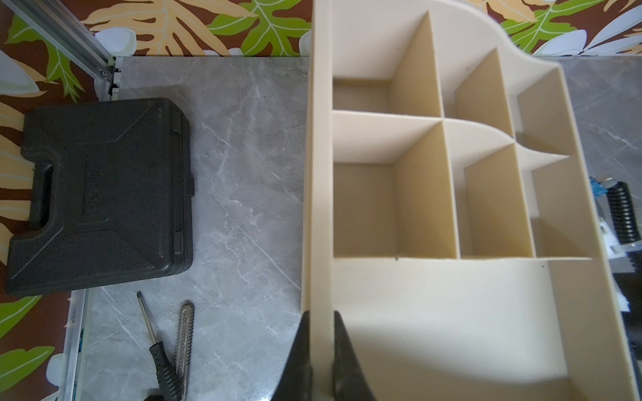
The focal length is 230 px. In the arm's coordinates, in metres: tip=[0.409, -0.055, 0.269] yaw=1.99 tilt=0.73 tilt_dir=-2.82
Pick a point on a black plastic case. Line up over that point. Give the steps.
Black plastic case: pixel (101, 194)
Spot straight below the gripper: (304, 279)
Gap right in the image ~ -0.259 m
Gap up in the image ~ 0.101 m
Image right, in the arm's axes = (cos(yaw), sin(yaw)) = (cos(1.99), sin(1.99)) = (-0.407, 0.913)
Image up, in the arm's axes = (-sin(yaw), cos(yaw)) = (-0.913, -0.407)
Move = gap right * image right + gap up * image up = -0.259 * (-0.407, 0.913) + 0.101 * (-0.913, -0.407) = (0.013, -0.278) m
Target = tip + move = (0.409, -0.055) + (0.013, -0.278) = (0.422, -0.333) m
Distance to move = sqrt(0.013**2 + (-0.278)**2) = 0.278 m
Lined up already (within 0.02 m)? 0.278 >= 0.02, so no
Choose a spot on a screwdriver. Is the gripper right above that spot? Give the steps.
Screwdriver: pixel (152, 336)
Spot straight below the gripper: (304, 279)
Gap right in the image ~ -0.207 m
Gap up in the image ~ -0.069 m
Image right, in the arm's axes = (cos(yaw), sin(yaw)) = (cos(1.99), sin(1.99)) = (-0.407, 0.913)
Image up, in the arm's axes = (-sin(yaw), cos(yaw)) = (-0.913, -0.407)
Move = gap right * image right + gap up * image up = -0.207 * (-0.407, 0.913) + (-0.069) * (-0.913, -0.407) = (0.147, -0.161) m
Target = tip + move = (0.409, -0.055) + (0.147, -0.161) = (0.556, -0.216) m
Distance to move = sqrt(0.147**2 + (-0.161)**2) = 0.218 m
Lined up (within 0.02 m)? 0.218 >= 0.02, so no
